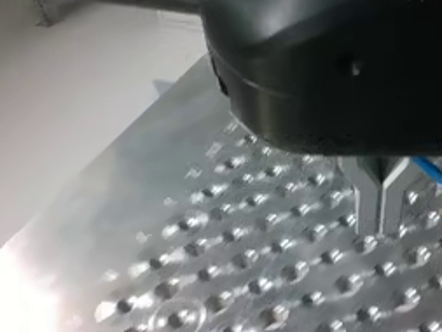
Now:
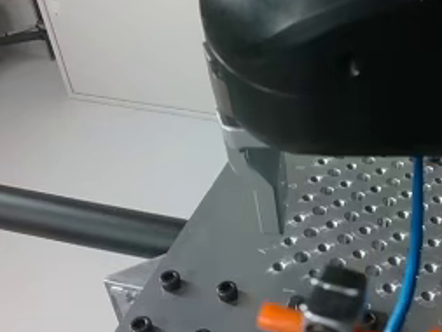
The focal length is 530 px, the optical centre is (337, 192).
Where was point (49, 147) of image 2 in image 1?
[145, 64]
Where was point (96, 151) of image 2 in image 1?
[186, 67]
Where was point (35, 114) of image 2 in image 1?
[132, 37]
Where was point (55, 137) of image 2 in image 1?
[149, 56]
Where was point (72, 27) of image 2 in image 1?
out of view
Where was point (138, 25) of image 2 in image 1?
out of view
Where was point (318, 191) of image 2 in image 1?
out of view
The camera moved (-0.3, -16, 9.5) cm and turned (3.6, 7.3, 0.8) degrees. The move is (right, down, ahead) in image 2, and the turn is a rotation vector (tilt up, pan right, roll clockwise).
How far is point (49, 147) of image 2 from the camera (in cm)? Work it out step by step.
Match in image 1: (145, 64)
Lens distortion: small
With the camera's turn undone = (145, 64) rotated by (-3.6, -7.3, -0.8) degrees = (66, 96)
Parallax in y = 96 - 147 = -51 px
Pixels from centre = 96 - 192 = -96 px
Depth = (focal length * move down - pixels from centre * move ahead) / parallax = (530 * (-16) - (-96) * 9.5) / (-51) = (-8480 - (-912)) / (-51) = -7568 / (-51) = 148.4 cm
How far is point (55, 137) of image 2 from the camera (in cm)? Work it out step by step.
Match in image 1: (149, 56)
Lens distortion: small
With the camera's turn undone = (149, 56) rotated by (-3.6, -7.3, -0.8) degrees = (71, 88)
Parallax in y = 88 - 137 = -49 px
Pixels from centre = 88 - 192 = -104 px
Depth = (focal length * move down - pixels from centre * move ahead) / parallax = (530 * (-16) - (-104) * 9.5) / (-49) = (-8480 - (-988)) / (-49) = -7492 / (-49) = 152.9 cm
